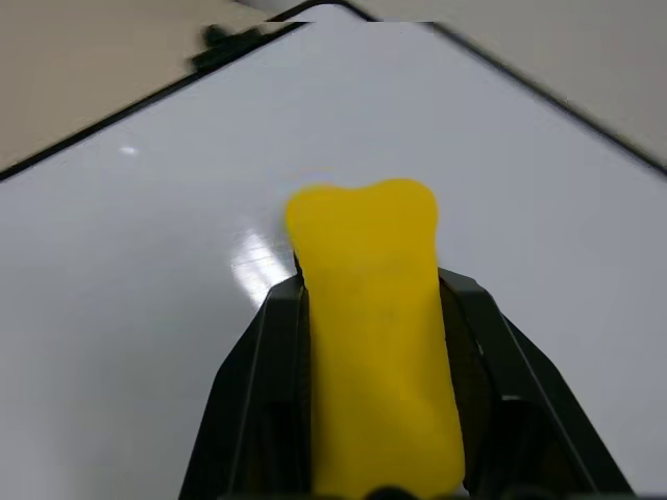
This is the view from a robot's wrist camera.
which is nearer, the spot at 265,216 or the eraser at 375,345 eraser at 375,345
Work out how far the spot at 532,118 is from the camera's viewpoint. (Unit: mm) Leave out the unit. 136
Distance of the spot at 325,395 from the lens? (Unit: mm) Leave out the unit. 78
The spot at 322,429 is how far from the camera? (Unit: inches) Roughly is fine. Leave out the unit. 3
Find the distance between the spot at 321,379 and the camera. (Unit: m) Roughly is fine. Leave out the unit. 0.08
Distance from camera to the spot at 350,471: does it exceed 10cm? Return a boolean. False
